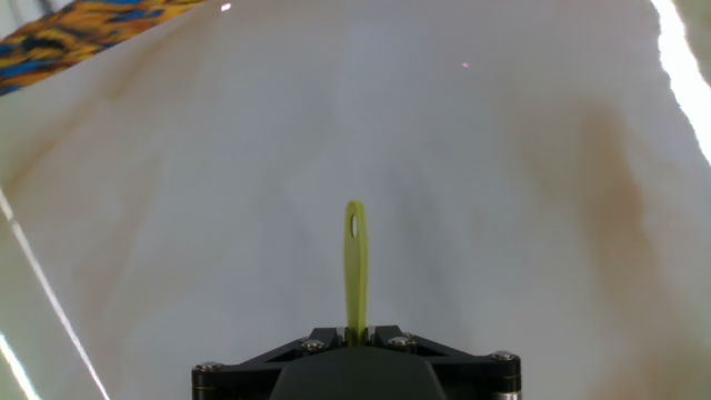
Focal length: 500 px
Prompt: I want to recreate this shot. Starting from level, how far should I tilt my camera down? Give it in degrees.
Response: 87

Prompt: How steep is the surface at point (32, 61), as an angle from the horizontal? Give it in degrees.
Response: 1

